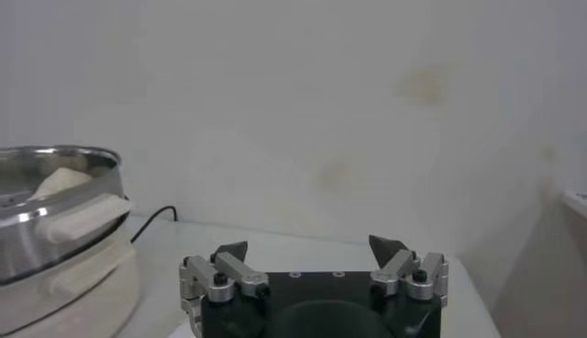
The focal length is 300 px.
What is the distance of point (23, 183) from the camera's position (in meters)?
0.48

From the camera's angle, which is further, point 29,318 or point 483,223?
point 483,223

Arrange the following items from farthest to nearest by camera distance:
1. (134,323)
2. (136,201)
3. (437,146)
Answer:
(136,201)
(437,146)
(134,323)

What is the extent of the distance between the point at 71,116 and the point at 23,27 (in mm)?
203

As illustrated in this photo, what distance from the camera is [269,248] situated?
2.016 feet

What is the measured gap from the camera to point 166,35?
572 mm

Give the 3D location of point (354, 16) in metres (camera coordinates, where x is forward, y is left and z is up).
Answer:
(0.492, -0.096, 0.258)

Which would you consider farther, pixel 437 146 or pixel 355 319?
pixel 437 146

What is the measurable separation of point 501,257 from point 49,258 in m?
0.70

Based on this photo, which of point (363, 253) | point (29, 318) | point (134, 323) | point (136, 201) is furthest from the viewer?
point (136, 201)

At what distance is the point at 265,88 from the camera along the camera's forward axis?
0.56m

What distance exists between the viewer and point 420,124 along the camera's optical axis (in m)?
0.52

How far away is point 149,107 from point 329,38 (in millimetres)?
394

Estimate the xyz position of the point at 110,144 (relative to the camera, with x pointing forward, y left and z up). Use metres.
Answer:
(0.689, 0.426, 0.069)

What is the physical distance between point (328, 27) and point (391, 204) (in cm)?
34.1

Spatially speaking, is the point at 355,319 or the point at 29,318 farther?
the point at 29,318

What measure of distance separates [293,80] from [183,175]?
12.62 inches

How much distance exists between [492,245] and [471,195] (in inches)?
4.51

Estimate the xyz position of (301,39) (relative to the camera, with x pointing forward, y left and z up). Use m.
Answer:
(0.520, -0.009, 0.232)

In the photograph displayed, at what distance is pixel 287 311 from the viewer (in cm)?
13.1

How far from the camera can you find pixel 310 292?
0.15 m

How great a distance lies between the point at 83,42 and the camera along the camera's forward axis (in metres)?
0.62

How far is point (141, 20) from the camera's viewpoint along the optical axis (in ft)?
1.89
